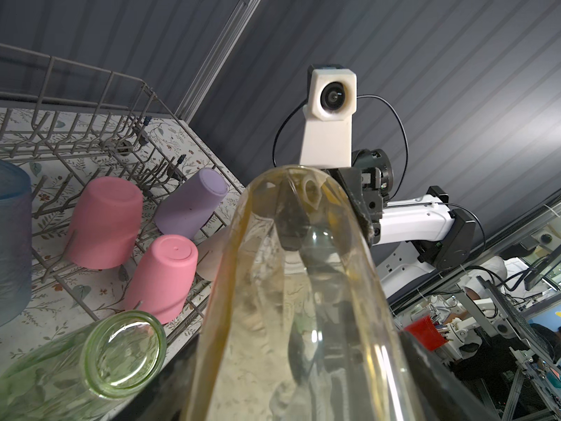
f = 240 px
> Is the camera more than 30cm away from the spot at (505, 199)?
Yes
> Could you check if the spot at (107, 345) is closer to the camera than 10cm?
No
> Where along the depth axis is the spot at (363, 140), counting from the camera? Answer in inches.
28.5in
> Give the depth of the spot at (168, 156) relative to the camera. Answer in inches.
27.2in
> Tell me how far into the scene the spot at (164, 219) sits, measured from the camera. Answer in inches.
17.6in
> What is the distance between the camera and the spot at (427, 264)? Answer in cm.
40.7cm
